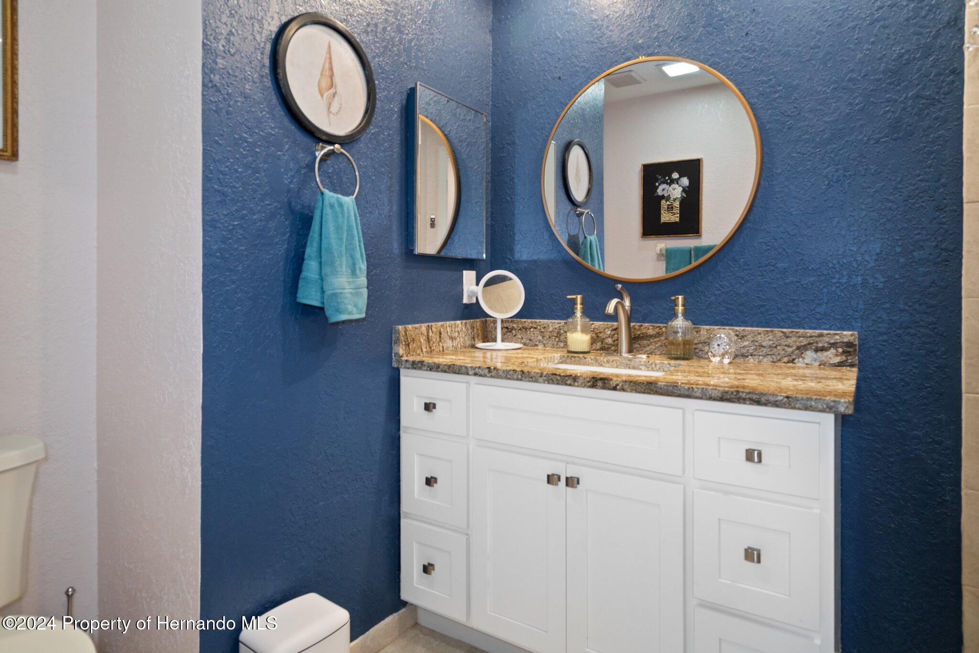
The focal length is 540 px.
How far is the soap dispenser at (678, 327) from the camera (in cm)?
173.4
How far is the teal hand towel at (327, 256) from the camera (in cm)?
147.9
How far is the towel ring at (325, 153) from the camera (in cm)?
149.3
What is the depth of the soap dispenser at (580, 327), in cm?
193.2
